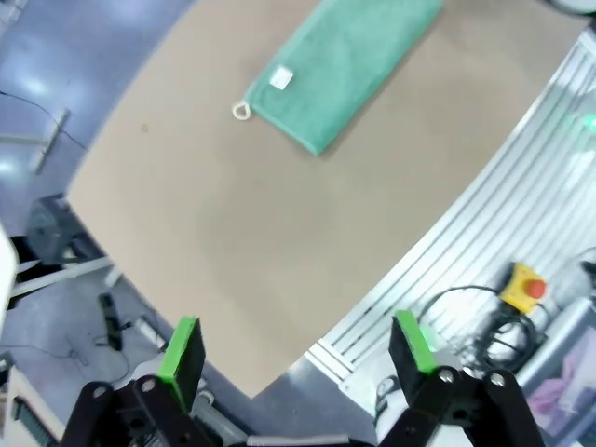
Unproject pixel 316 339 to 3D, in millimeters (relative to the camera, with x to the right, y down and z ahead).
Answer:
(32, 187, 556)

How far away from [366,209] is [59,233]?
1.380 m

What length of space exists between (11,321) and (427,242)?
3.045 meters

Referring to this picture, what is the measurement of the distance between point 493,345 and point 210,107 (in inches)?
29.55

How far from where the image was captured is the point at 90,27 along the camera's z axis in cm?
156.8

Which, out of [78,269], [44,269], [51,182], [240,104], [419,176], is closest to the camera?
[419,176]

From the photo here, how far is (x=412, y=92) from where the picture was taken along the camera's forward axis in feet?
1.585

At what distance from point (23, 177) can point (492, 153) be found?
260.6 cm

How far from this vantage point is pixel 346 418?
1.518 meters

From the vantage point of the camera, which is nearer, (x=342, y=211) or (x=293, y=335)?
(x=342, y=211)

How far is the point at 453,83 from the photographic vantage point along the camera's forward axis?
46.7 cm

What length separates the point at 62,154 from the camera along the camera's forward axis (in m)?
1.687

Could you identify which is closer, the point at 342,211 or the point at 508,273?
the point at 342,211

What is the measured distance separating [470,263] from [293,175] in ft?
1.306

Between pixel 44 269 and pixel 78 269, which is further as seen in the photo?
pixel 44 269

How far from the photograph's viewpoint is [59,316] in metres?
1.831

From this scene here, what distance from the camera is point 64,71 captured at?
1.635 m

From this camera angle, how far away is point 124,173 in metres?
0.599

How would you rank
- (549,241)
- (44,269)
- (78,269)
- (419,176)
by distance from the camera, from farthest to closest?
1. (44,269)
2. (78,269)
3. (549,241)
4. (419,176)

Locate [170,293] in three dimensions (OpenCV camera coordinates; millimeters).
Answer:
(-240, 122, 605)

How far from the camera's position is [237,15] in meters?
0.522

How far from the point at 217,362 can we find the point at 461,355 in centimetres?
49.4

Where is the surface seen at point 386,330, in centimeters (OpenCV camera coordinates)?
(18.5, 20.9, 66.9)
